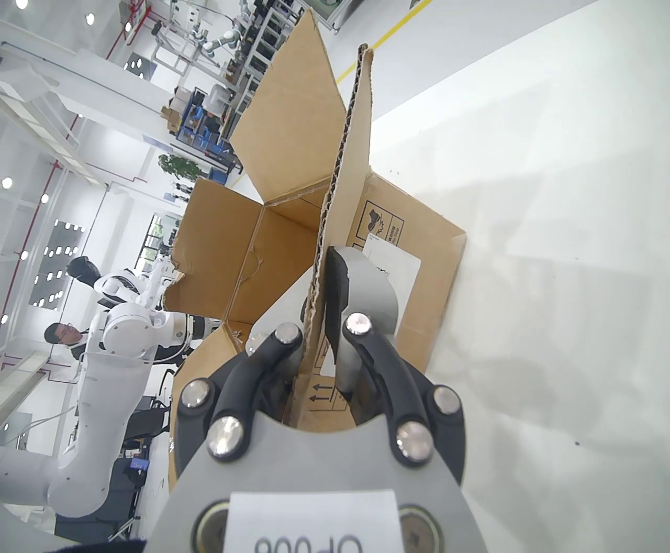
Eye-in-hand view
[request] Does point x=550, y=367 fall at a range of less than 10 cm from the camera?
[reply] Nope.
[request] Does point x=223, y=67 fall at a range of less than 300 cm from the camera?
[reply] Nope.
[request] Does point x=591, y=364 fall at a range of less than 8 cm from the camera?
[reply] Nope.
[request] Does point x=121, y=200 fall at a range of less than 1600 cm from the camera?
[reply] Yep.
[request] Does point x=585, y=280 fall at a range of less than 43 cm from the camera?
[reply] Yep.
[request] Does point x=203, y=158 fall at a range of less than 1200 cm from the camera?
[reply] Yep.
